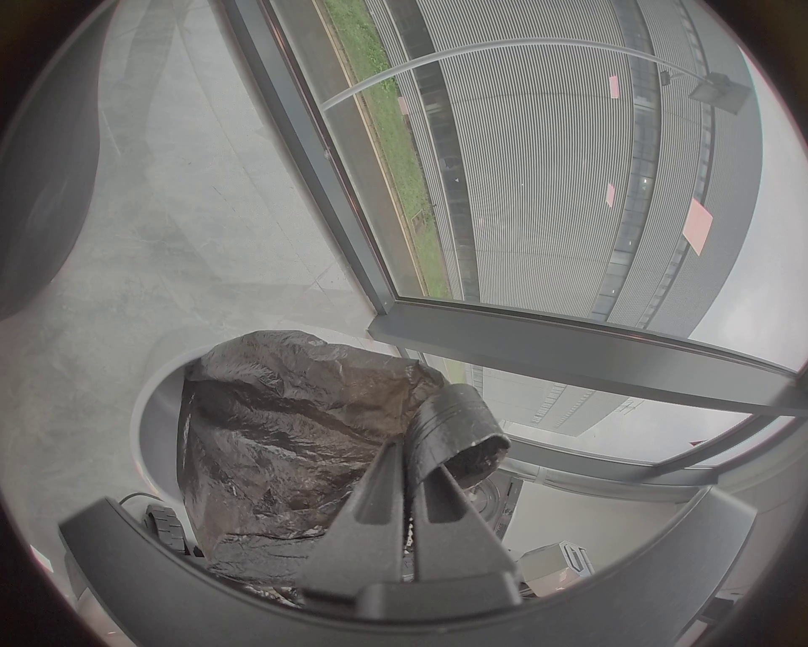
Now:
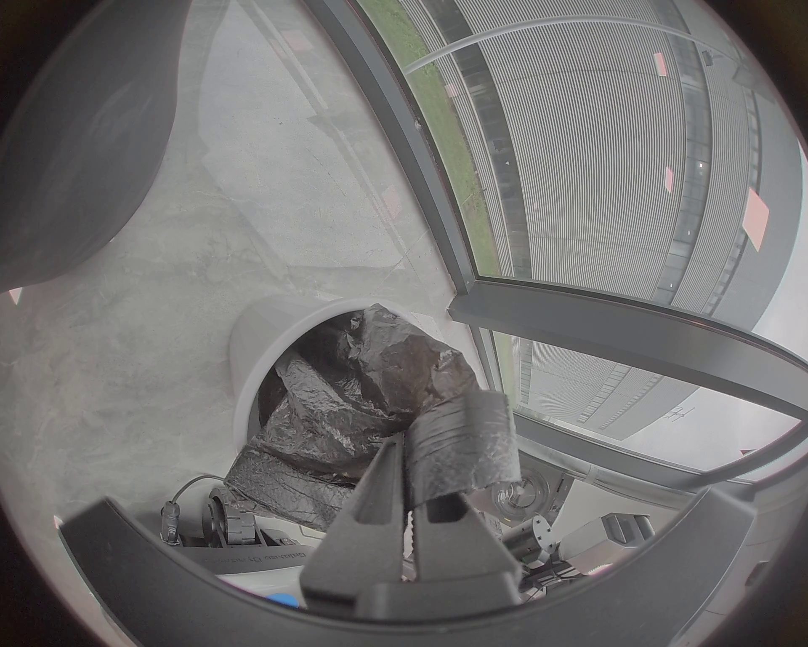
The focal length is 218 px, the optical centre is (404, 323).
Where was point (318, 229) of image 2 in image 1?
[222, 263]
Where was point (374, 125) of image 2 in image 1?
[284, 156]
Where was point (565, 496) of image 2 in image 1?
[516, 498]
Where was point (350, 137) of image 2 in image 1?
[258, 171]
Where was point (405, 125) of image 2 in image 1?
[313, 155]
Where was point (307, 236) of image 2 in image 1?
[211, 270]
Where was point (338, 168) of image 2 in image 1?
[243, 203]
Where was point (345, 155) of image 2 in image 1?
[251, 189]
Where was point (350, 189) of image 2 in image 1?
[255, 222]
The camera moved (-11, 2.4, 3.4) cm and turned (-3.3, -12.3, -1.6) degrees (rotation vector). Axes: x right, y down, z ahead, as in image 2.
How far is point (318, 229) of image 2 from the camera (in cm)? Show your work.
In image 1: (222, 263)
Lens distortion: too large to triangulate
Depth ≈ 35.5 cm
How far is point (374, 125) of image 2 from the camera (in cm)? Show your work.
In image 1: (284, 156)
Lens distortion: too large to triangulate
Depth ≈ 36.9 cm
